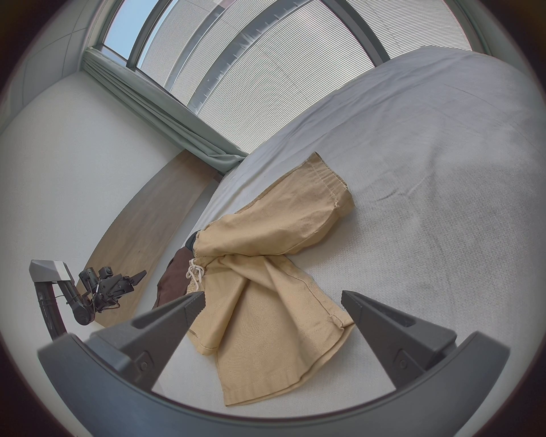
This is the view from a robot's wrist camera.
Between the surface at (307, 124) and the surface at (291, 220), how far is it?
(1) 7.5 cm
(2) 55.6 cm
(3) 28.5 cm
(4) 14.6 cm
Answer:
(2) 55.6 cm
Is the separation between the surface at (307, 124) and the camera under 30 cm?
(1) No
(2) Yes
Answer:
(1) No
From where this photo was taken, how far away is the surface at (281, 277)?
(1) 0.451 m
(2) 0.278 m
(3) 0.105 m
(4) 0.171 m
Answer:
(4) 0.171 m
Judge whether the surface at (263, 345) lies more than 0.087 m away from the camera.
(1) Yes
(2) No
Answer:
(1) Yes
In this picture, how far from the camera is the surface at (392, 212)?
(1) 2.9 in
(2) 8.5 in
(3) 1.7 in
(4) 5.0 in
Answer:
(4) 5.0 in
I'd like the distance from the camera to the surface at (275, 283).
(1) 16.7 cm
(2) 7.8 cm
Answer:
(1) 16.7 cm
